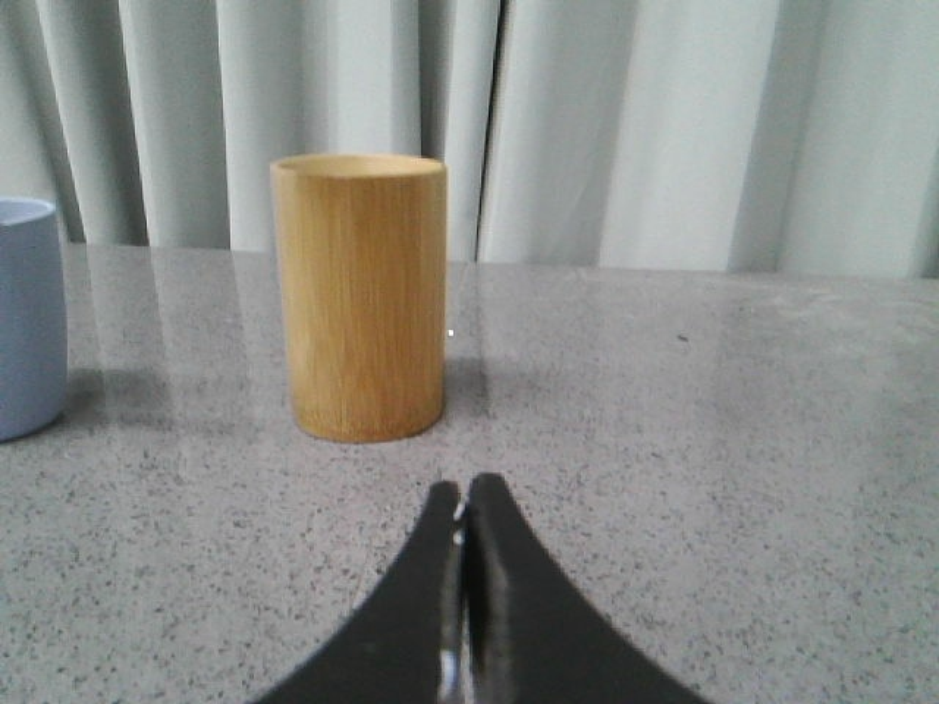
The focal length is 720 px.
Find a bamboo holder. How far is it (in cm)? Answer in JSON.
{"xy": [360, 219], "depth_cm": 30.9}
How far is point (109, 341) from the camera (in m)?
0.47
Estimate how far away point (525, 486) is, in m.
0.32
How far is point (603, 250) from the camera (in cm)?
71.7
